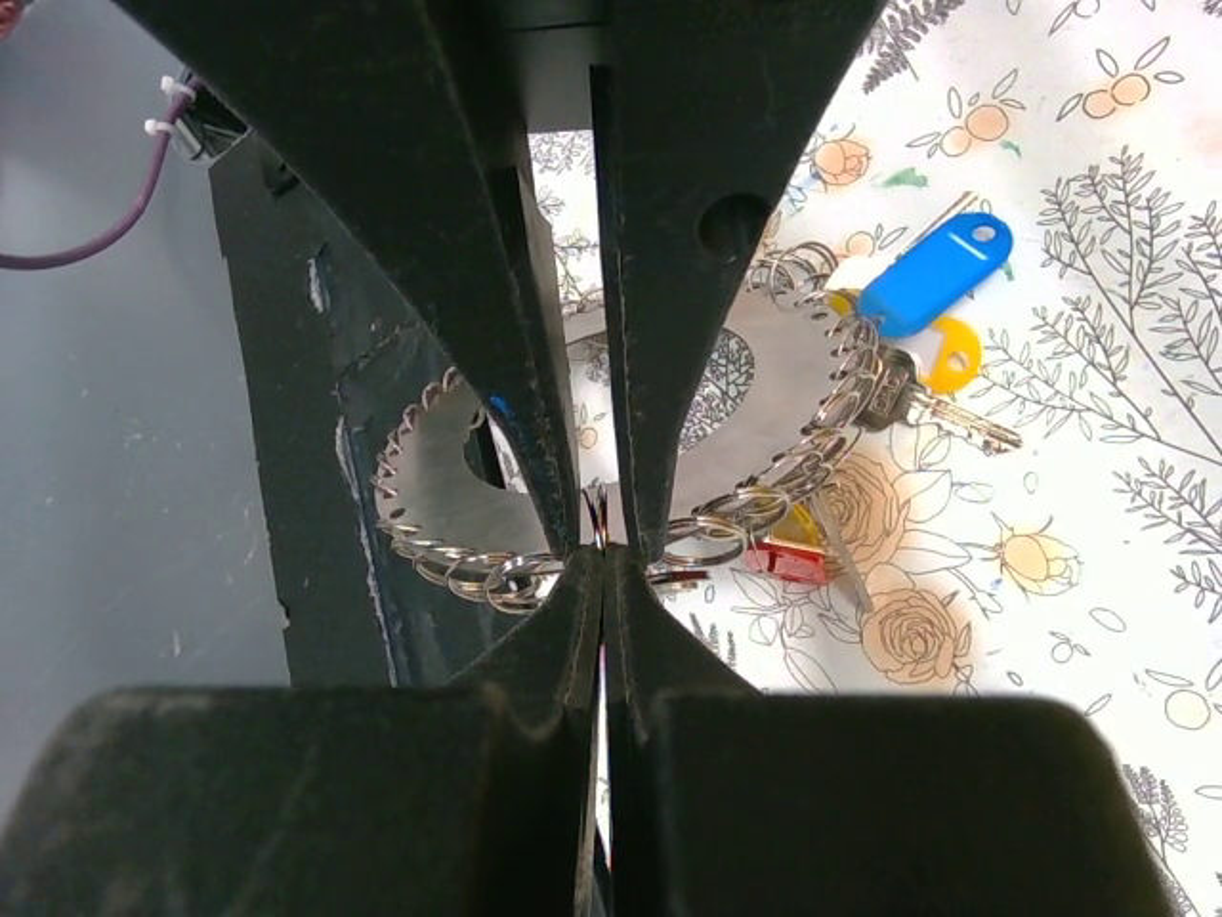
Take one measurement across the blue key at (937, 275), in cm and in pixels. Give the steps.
Real span ≈ 2.0 cm
Edges: (915, 247), (957, 299)
Span in the image = √((957 - 915)² + (299 - 247)²) = 67 px
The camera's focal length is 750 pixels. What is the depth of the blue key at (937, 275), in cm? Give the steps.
Distance from the camera = focal length · real span / span in the image = 750 · 2.0 / 67 = 22.4 cm
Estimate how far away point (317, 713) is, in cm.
3.3
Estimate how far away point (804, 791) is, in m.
0.031
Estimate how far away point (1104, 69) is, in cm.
21.5
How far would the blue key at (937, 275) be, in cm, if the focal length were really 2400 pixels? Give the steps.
Distance from the camera = focal length · real span / span in the image = 2400 · 2.0 / 67 = 71.6 cm
